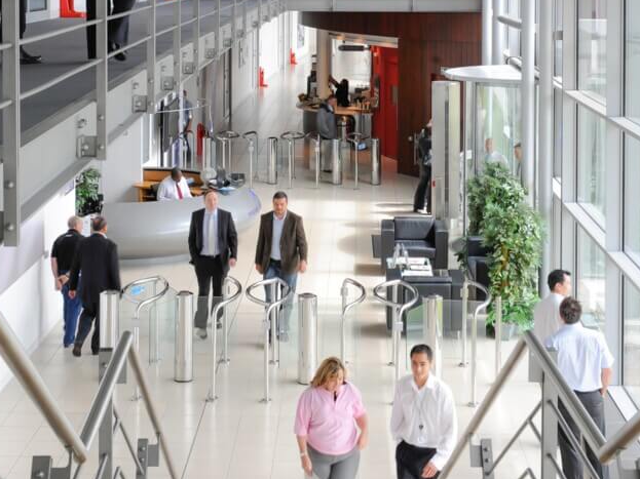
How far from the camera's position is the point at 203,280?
1182cm

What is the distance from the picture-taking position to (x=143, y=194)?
56.8 ft

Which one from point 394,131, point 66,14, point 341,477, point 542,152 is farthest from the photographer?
point 394,131

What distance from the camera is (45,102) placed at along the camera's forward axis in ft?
17.4

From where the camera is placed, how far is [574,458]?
24.5 ft

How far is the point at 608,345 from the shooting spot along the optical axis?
10131 mm

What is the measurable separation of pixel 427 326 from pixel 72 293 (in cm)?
304

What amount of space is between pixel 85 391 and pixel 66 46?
278 cm

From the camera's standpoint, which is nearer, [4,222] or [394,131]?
[4,222]

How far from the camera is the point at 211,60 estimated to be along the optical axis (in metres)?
10.5

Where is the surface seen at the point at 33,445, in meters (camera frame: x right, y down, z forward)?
(-2.00, 1.44, 8.95)

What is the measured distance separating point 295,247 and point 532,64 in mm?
3697

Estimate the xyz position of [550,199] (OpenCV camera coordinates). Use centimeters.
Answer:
(229, -40, 1276)

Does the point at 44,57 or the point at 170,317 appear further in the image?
the point at 170,317

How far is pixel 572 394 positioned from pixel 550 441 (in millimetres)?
611

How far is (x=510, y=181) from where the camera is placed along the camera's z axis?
43.1ft

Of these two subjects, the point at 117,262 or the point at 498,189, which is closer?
the point at 117,262

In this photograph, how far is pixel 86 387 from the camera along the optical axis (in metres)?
10.3

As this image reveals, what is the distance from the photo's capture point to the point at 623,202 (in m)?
9.85

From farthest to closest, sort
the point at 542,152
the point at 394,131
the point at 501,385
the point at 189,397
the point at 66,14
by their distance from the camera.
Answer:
1. the point at 394,131
2. the point at 66,14
3. the point at 542,152
4. the point at 189,397
5. the point at 501,385

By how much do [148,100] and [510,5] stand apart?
12.0 metres

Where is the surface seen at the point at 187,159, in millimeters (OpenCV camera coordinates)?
(-2384, -1442, 23072)

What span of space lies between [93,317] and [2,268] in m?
1.01
